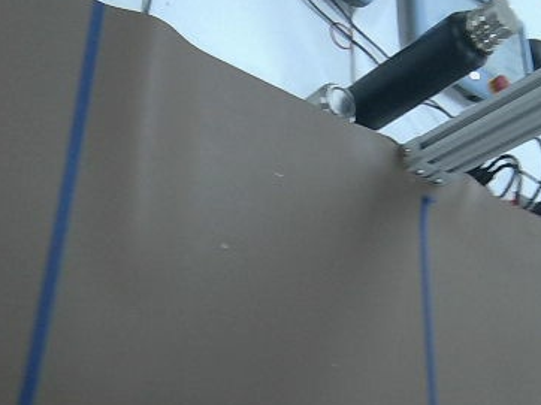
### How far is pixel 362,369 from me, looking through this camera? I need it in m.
0.589 m or so.

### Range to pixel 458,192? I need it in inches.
About 30.2 in from the camera.

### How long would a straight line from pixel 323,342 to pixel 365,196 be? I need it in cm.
Somewhere around 16.6 cm.

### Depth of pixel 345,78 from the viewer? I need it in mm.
Approximately 816 mm.

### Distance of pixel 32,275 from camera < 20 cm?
No

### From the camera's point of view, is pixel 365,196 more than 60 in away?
No

